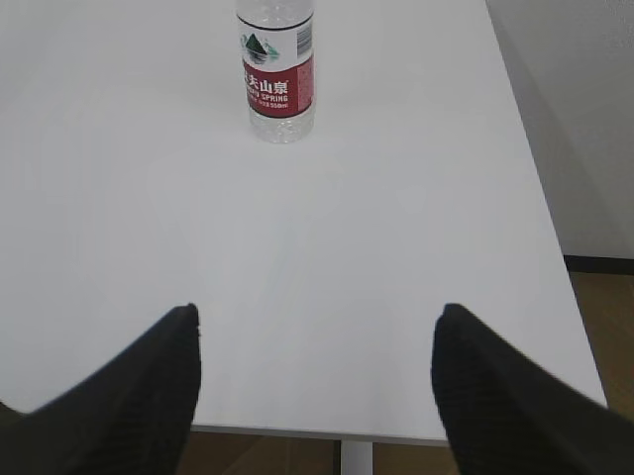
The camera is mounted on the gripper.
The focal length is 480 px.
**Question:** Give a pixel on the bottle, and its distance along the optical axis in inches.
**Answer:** (277,73), 16.2 inches

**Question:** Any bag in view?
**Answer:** no

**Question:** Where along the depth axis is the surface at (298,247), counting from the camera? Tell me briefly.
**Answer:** Looks like 15.9 inches.

